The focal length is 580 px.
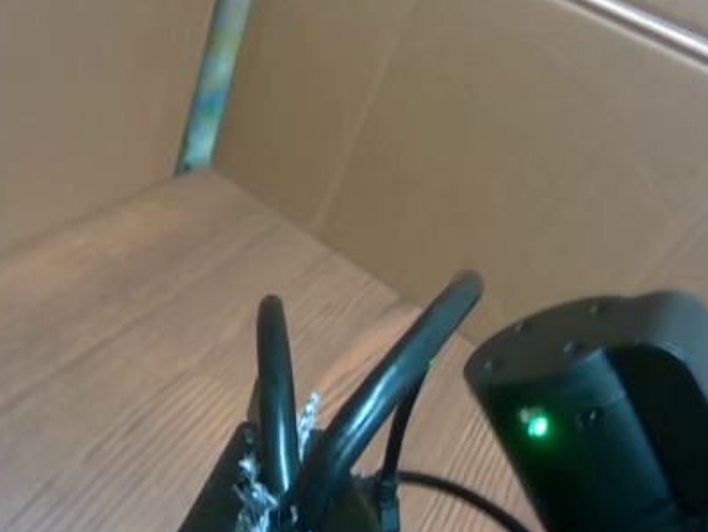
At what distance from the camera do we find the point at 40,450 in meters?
0.49

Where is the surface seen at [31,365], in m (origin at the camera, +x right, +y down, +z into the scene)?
(-0.320, 0.098, 0.545)

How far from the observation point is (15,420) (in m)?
0.50

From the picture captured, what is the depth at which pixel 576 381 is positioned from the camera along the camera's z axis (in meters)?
0.16

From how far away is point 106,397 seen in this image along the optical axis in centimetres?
55.3

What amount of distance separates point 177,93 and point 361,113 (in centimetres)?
24.8

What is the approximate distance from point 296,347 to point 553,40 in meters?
0.44

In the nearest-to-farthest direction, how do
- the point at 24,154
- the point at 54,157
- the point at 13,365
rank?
the point at 13,365 → the point at 24,154 → the point at 54,157

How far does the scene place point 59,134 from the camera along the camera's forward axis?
608 mm

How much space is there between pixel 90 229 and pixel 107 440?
0.30 meters

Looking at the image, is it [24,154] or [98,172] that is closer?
[24,154]

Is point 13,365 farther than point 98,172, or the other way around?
point 98,172

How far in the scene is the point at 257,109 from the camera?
0.83 meters

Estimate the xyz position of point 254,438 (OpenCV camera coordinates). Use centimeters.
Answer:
(-1.5, 2.5, 8.5)

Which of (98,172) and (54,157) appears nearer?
(54,157)

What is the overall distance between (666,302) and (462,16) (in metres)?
0.56

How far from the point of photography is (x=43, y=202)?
0.65 meters

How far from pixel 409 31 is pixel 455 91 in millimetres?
90

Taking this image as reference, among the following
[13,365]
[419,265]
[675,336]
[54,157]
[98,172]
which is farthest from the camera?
[419,265]

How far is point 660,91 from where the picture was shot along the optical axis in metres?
0.59

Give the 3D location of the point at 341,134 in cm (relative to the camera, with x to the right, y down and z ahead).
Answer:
(-1.9, -17.7, 78.2)

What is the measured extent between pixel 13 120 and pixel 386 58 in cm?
42.7

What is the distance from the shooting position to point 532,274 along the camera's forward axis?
0.74m
